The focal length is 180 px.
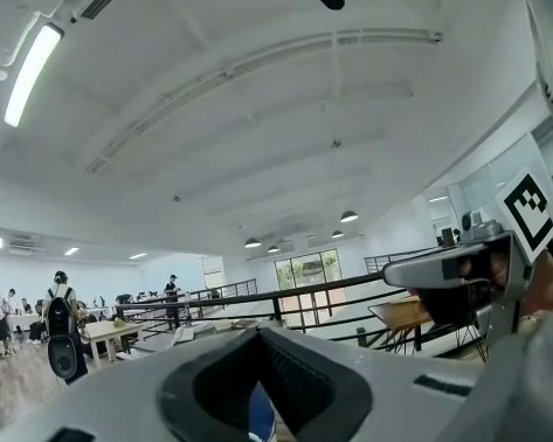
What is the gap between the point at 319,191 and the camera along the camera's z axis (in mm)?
5918

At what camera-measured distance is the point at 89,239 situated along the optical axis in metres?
2.04

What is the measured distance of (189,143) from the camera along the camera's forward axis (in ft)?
9.51

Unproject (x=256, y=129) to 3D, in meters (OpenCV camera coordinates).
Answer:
(-0.327, -1.664, 3.038)

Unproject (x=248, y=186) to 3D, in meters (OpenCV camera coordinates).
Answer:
(-0.773, -0.978, 4.897)

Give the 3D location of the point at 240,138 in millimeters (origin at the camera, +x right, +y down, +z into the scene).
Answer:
(-649, -1567, 3169)

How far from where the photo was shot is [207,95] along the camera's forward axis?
1939 mm

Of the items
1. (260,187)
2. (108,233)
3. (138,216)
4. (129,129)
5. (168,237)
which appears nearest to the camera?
(129,129)

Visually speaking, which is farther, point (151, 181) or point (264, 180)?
point (264, 180)

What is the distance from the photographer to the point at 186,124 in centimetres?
249.0

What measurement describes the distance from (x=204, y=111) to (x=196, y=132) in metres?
0.46

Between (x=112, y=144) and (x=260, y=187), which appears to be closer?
(x=112, y=144)

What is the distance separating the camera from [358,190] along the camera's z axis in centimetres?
626.4

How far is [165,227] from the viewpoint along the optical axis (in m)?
4.00

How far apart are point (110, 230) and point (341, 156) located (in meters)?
5.39

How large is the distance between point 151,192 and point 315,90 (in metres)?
4.08

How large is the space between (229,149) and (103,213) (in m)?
2.76

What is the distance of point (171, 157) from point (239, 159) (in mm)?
1406

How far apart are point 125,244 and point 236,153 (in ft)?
9.70

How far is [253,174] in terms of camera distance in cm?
440.0

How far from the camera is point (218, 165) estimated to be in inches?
147.42

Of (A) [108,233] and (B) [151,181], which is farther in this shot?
(B) [151,181]

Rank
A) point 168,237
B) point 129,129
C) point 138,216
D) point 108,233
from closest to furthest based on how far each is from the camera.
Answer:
point 129,129, point 108,233, point 138,216, point 168,237
